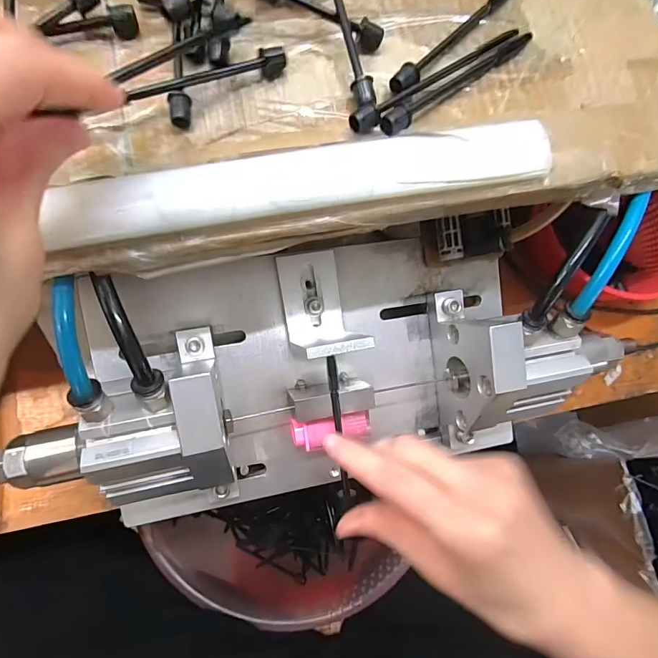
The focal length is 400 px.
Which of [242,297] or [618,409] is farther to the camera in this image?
[618,409]

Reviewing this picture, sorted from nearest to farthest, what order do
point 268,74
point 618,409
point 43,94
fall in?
1. point 43,94
2. point 268,74
3. point 618,409

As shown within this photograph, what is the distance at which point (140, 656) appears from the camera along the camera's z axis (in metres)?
0.379

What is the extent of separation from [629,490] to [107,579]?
2.303 ft

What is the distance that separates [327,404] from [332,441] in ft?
0.112

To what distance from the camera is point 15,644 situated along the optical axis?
32.2 centimetres

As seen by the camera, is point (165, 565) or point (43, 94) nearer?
point (43, 94)

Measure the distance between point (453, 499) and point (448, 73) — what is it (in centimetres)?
20.1

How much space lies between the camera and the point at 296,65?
0.200 metres

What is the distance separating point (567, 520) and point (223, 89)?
0.838 metres

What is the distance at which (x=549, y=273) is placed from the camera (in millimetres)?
355

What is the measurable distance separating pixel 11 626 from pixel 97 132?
415mm

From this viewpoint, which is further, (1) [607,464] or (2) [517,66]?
(1) [607,464]

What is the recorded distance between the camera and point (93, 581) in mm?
384

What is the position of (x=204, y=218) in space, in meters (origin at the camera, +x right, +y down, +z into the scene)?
(-0.053, -0.046, 0.166)

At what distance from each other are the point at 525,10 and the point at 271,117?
0.501 ft

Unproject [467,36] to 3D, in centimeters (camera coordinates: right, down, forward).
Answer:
(7.1, -15.0, 21.6)

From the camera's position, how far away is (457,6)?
220 millimetres

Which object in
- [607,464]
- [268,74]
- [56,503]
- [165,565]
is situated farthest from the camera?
[607,464]

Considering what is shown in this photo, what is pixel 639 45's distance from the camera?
23.1cm

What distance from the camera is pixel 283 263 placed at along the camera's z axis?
25.1 cm

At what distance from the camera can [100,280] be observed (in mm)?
172

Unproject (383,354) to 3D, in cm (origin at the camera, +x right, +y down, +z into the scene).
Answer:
(3.6, 1.8, 27.7)
